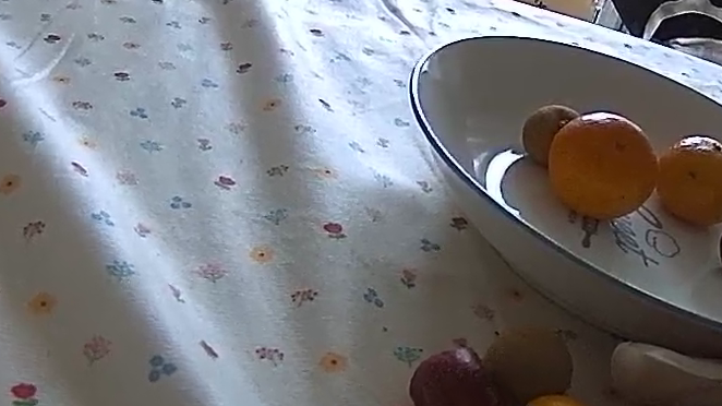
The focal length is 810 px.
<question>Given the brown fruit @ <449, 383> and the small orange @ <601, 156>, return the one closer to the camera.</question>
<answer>The closer one is the brown fruit.</answer>
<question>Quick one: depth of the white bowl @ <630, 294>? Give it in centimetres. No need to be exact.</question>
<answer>The white bowl @ <630, 294> sits about 23 centimetres away.</answer>
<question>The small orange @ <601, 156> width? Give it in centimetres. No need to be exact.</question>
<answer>Looks like 4 centimetres.</answer>
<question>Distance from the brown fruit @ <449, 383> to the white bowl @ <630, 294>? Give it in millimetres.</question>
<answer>60 millimetres or so.</answer>
